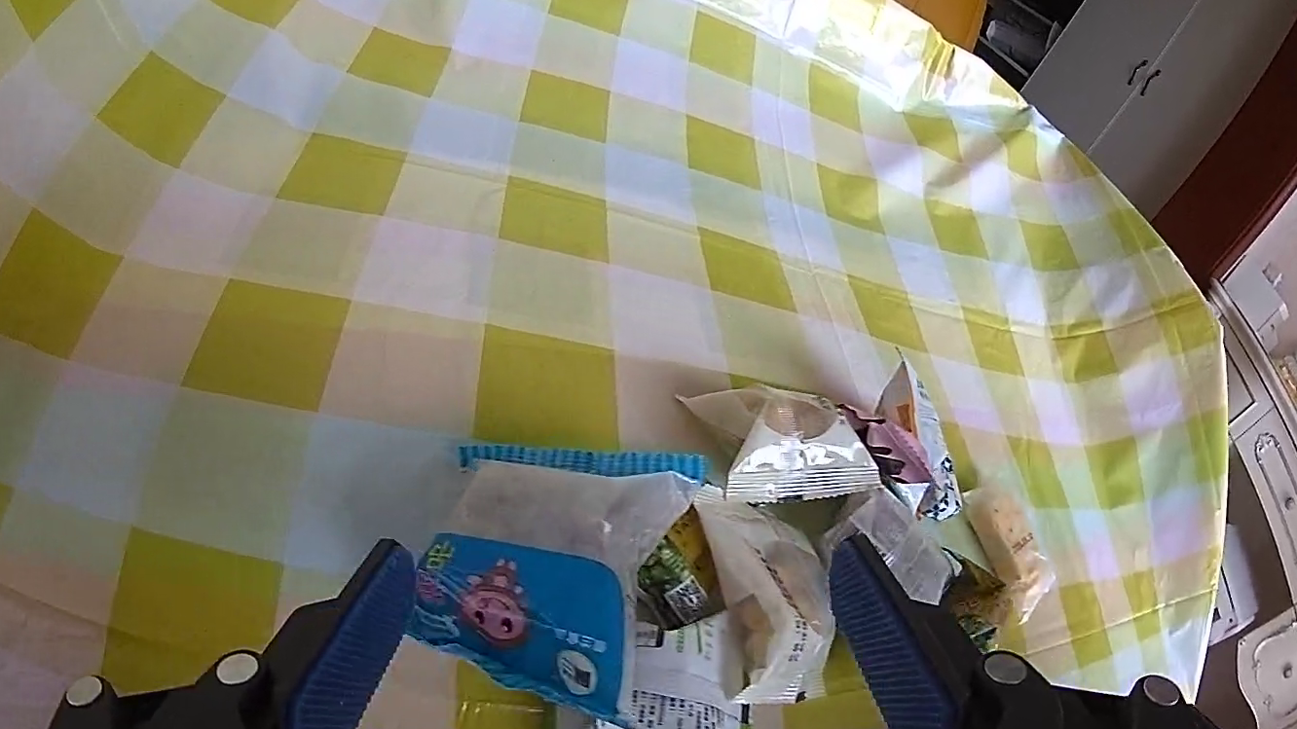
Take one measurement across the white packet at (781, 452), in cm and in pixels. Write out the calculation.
True size ≈ 4.2 cm
Edges: (773, 389), (788, 499)
Size in pixels = sqrt((788 - 773)^2 + (499 - 389)^2) = 111 px
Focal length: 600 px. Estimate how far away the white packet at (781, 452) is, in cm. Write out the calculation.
Depth = focal length * true size / size in pixels = 600 * 4.2 / 111 = 22.7 cm
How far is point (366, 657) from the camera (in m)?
0.09
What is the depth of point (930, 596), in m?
0.19
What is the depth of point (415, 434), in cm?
20.5
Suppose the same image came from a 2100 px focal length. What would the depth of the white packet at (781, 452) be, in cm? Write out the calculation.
Depth = focal length * true size / size in pixels = 2100 * 4.2 / 111 = 79.5 cm
